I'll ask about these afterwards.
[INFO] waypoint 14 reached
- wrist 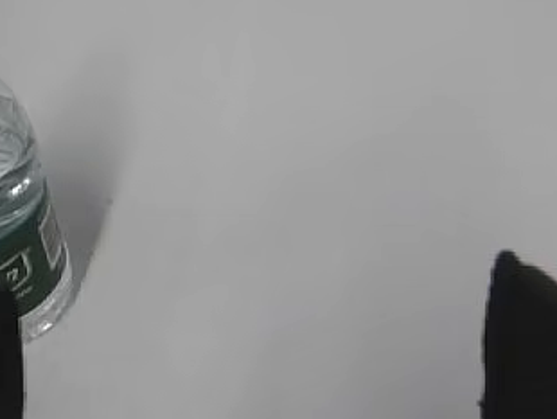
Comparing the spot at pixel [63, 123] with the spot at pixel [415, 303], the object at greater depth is the spot at pixel [63, 123].
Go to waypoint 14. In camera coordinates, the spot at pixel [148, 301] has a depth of 41 cm.
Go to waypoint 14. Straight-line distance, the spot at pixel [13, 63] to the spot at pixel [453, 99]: 25 cm.
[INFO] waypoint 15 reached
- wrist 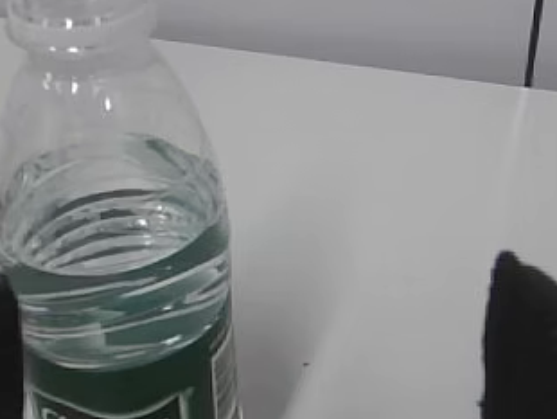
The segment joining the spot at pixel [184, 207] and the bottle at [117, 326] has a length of 3 cm.
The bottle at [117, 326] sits 21 cm from the camera.
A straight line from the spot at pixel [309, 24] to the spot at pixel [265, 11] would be 3 cm long.
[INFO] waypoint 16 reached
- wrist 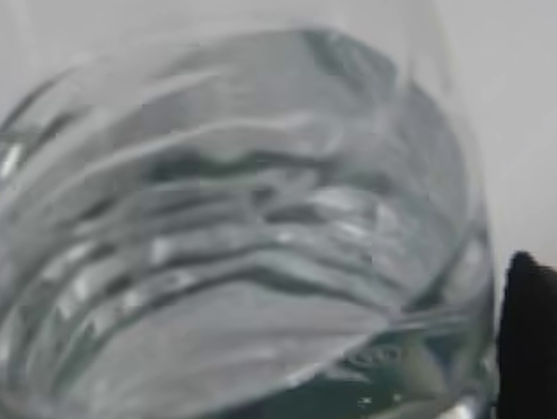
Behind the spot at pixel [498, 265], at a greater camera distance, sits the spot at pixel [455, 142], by 4 cm.
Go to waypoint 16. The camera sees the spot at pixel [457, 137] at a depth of 27 cm.
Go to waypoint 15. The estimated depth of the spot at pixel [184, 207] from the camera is 21 cm.
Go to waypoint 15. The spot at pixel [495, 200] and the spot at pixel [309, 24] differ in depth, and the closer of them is the spot at pixel [495, 200].
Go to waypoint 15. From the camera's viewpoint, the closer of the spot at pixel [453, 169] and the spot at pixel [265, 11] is the spot at pixel [453, 169].
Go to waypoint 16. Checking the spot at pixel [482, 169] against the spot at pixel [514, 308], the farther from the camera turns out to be the spot at pixel [482, 169].
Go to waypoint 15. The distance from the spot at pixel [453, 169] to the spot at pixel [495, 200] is 3 cm.
